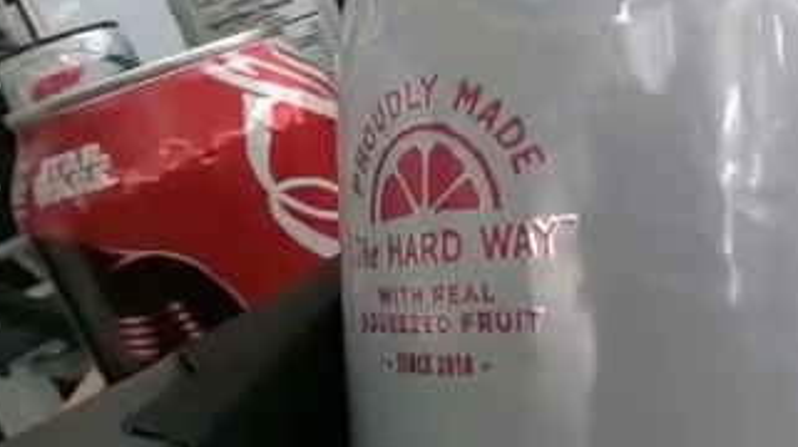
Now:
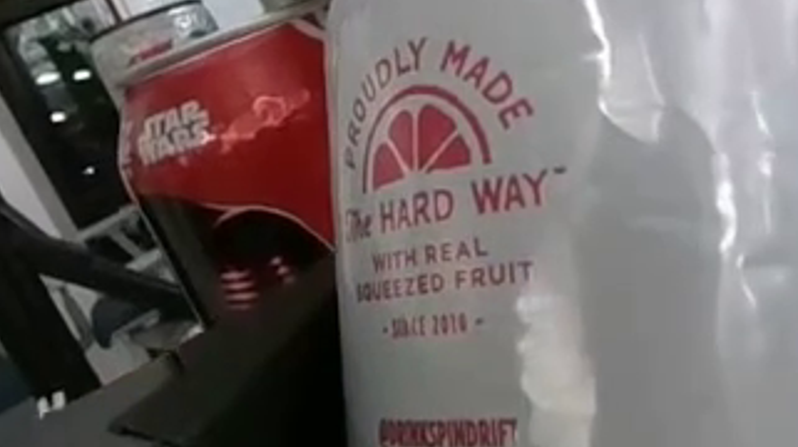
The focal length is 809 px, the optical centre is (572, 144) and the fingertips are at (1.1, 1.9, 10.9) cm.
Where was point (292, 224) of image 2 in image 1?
[197, 272]
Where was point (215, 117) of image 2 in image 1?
[117, 161]
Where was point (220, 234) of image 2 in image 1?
[118, 278]
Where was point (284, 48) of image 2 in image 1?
[196, 91]
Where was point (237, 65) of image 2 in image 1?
[145, 107]
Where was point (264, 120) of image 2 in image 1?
[169, 164]
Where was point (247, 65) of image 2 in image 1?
[155, 107]
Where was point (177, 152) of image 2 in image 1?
[75, 195]
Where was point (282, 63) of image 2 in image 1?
[193, 106]
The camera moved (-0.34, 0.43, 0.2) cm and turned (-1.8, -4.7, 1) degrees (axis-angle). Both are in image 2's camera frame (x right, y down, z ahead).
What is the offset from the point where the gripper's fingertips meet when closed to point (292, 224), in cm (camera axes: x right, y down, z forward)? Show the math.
Match in image 1: (197, 272)
Lens distortion: small
With the camera's turn undone = (197, 272) rotated by (1.8, 4.7, -1) degrees = (278, 248)
Shift in y = 248 − 224 = 24 px
Pixels from centre = 248 − 144 = 104 px
Depth = (focal length × move down − pixels from centre × move ahead) ÷ shift = (809 × 0.43 − 104 × 0.2) ÷ 24 = (347.87 − 20.8) ÷ 24 = 327.07 ÷ 24 = 13.6 cm
Right of the camera = (x − centre x) × depth ÷ focal length = (292 − 572) × 13.6 ÷ 809 = -4.7 cm
Down from the camera = (y − centre y) × depth ÷ focal length = (224 − 144) × 13.6 ÷ 809 = 1.3 cm
Offset = (right, down, depth) − fingertips = (-4.7, 1.3, 13.6) − (1.1, 1.9, 10.9) = (-5.8, -0.6, 2.7) cm
Would the fingertips close on that exact spot? no
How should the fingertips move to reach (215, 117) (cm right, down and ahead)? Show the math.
Match in image 1: (117, 161)
Lens distortion: small
With the camera's turn undone = (117, 161) rotated by (1.8, 4.7, -1) degrees = (201, 142)
Shift in y = 142 − 117 = 25 px
Pixels from centre = 142 − 144 = -2 px
Depth = (focal length × move down − pixels from centre × move ahead) ÷ shift = (809 × 0.43 − (-2) × 0.2) ÷ 25 = (347.87 − (-0.4)) ÷ 25 = 348.27 ÷ 25 = 13.9 cm
Right of the camera = (x − centre x) × depth ÷ focal length = (215 − 572) × 13.9 ÷ 809 = -6.1 cm
Down from the camera = (y − centre y) × depth ÷ focal length = (117 − 144) × 13.9 ÷ 809 = -0.5 cm
Offset = (right, down, depth) − fingertips = (-6.1, -0.5, 13.9) − (1.1, 1.9, 10.9) = (-7.2, -2.4, 3.0) cm
Would the fingertips close on that exact spot? no
